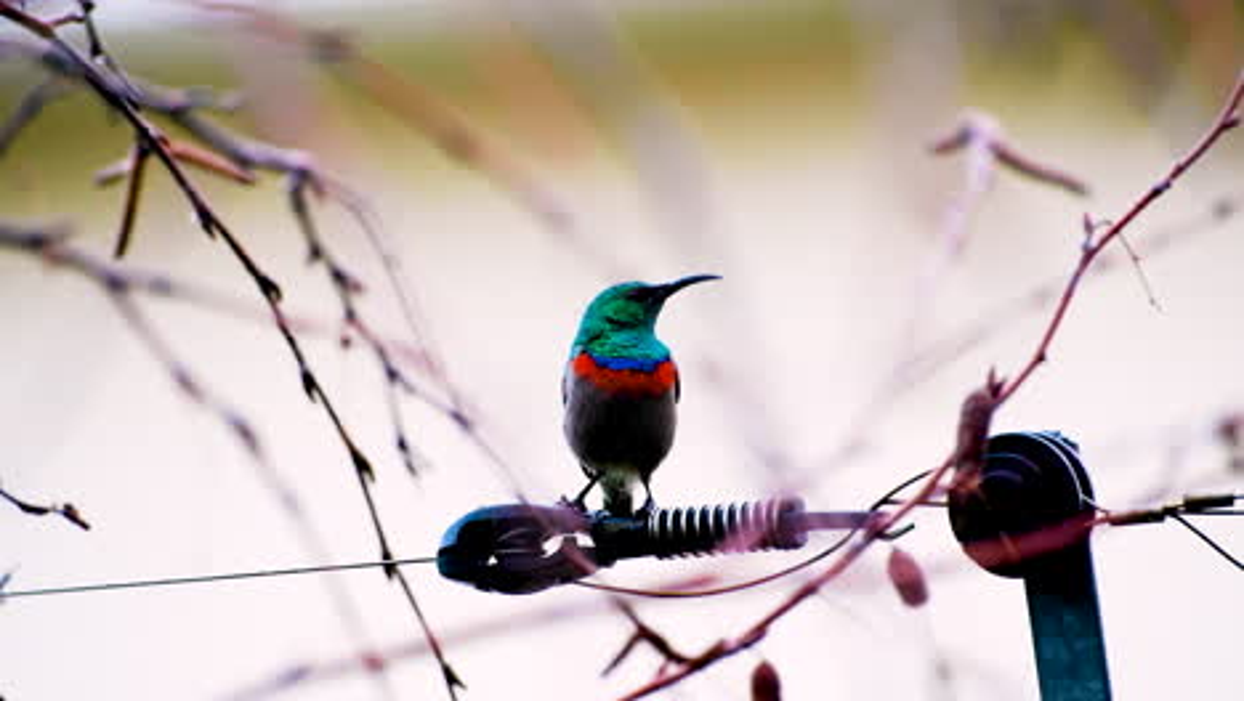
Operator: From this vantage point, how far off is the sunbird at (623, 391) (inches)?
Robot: Approx. 35.1 inches
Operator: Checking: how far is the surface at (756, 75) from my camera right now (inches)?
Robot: Approx. 43.3 inches
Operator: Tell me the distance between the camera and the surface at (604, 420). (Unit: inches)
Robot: Approx. 35.0 inches
